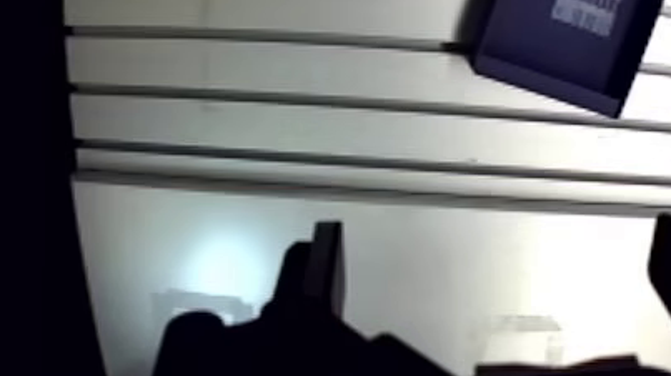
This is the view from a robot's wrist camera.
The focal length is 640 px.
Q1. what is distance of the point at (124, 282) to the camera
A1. The point at (124, 282) sits 57.7 cm from the camera.

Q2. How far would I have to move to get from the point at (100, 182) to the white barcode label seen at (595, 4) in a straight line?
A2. The point at (100, 182) and the white barcode label seen at (595, 4) are 43.7 cm apart.

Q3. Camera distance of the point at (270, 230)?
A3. The picture puts the point at (270, 230) at a depth of 54.3 cm.

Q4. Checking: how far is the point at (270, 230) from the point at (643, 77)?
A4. Straight-line distance, the point at (270, 230) to the point at (643, 77): 33.9 cm.

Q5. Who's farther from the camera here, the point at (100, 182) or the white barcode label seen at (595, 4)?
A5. Measured from the camera, the farther of the point at (100, 182) and the white barcode label seen at (595, 4) is the point at (100, 182).

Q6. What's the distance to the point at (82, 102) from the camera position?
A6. From the look of it, the point at (82, 102) is 51.9 cm from the camera.

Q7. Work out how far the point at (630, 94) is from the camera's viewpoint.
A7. The point at (630, 94) lies at roughly 48.3 cm from the camera.

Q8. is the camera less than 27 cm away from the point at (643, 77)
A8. no

